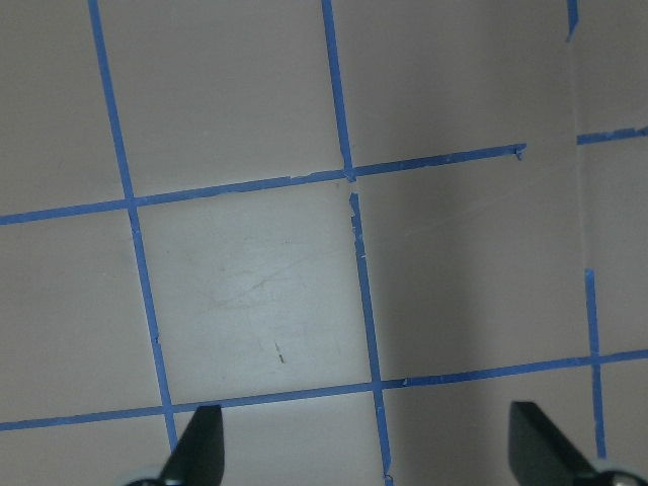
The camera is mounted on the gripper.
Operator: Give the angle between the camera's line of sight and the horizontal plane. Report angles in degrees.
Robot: 82°
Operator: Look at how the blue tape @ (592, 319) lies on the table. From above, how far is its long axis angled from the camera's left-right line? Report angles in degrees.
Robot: 82°
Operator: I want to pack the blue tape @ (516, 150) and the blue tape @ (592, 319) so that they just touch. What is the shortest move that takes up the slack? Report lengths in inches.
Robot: 5 in
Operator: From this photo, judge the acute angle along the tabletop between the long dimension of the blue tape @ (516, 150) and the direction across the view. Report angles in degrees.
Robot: 6°
